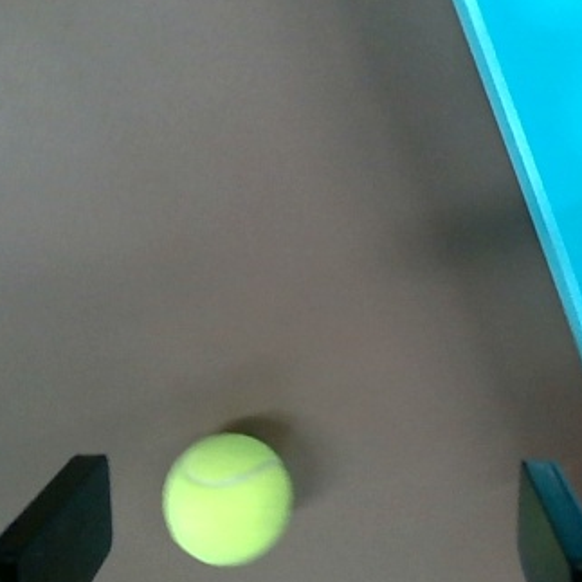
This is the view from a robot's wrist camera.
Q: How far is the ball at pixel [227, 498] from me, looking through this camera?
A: The ball at pixel [227, 498] sits about 35 centimetres away.
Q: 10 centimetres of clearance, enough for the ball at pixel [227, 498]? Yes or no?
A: Yes
